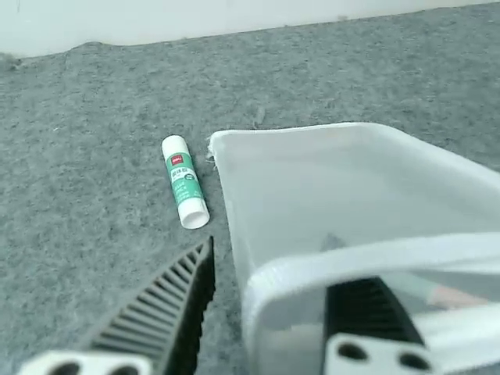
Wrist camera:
Input: Can you tell whether the glue stick is broader than 0.05 m?
1. Yes
2. No
Output: 2.
Input: Estimate the distance between the camera and the glue stick.
1. 0.177 m
2. 0.281 m
Output: 2.
